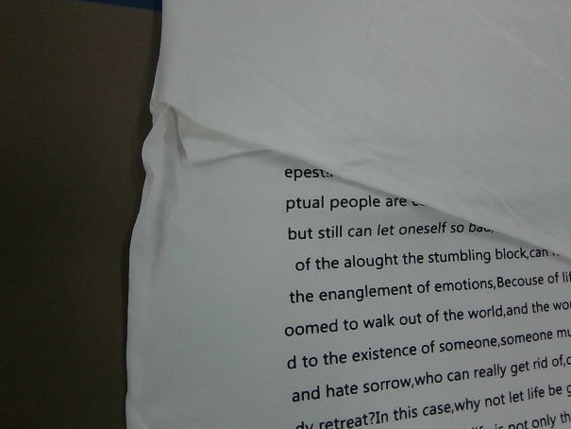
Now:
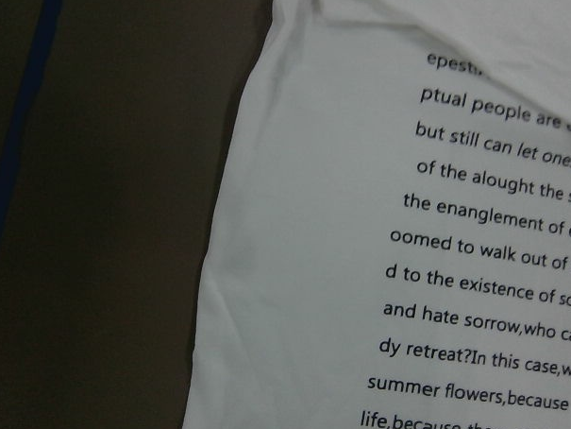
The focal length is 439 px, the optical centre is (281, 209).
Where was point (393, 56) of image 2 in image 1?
[255, 179]
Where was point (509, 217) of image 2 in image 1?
[382, 289]
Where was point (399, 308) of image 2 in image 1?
[305, 392]
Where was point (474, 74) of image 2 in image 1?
[326, 177]
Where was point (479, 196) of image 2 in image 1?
[353, 277]
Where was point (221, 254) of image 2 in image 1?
[137, 388]
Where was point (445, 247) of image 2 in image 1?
[333, 329]
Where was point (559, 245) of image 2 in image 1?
[428, 301]
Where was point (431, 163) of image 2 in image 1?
[307, 261]
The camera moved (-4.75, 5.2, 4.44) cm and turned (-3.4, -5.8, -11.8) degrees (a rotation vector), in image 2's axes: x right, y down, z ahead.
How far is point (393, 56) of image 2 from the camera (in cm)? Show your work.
Match in image 1: (255, 179)
Lens distortion: small
Corrected for the turn = (255, 179) rotated by (3.4, 5.8, 11.8) degrees = (309, 153)
Shift in y = 153 - 56 = 97 px
Pixels from centre = 153 - 209 = -56 px
Depth = (focal length * move down - pixels from centre * move ahead) / shift = (439 * 5.2 - (-56) * 4.44) / 97 = (2282.8 - (-248.64)) / 97 = 2531.44 / 97 = 26.1 cm
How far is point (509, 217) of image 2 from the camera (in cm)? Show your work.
Match in image 1: (382, 289)
Lens distortion: small
Corrected for the turn = (382, 289) rotated by (3.4, 5.8, 11.8) degrees = (412, 288)
Shift in x = 412 - 509 = -97 px
Pixels from centre = 412 - 281 = 131 px
Depth = (focal length * move right - pixels from centre * move ahead) / shift = (439 * (-4.75) - 131 * 4.44) / (-97) = (-2085.25 - 581.64) / (-97) = -2666.89 / (-97) = 27.5 cm
